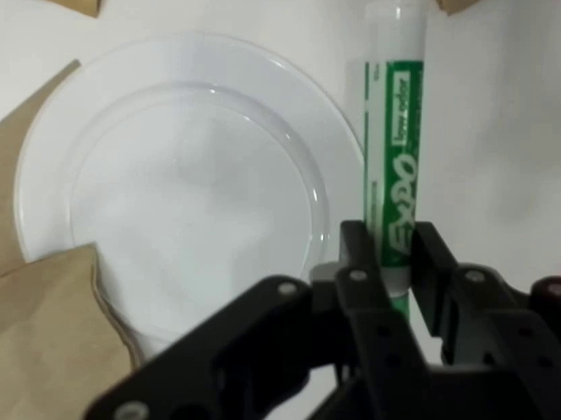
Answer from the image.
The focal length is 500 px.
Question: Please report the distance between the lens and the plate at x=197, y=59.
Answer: In camera coordinates, the plate at x=197, y=59 has a depth of 24.3 cm.

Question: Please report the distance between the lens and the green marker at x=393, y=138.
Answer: In camera coordinates, the green marker at x=393, y=138 has a depth of 15.0 cm.

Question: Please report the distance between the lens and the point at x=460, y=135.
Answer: In camera coordinates, the point at x=460, y=135 has a depth of 25.1 cm.

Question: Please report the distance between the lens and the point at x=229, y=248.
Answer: In camera coordinates, the point at x=229, y=248 has a depth of 26.7 cm.

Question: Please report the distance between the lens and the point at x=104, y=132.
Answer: In camera coordinates, the point at x=104, y=132 has a depth of 25.3 cm.

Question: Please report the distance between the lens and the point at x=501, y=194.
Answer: In camera coordinates, the point at x=501, y=194 has a depth of 25.8 cm.

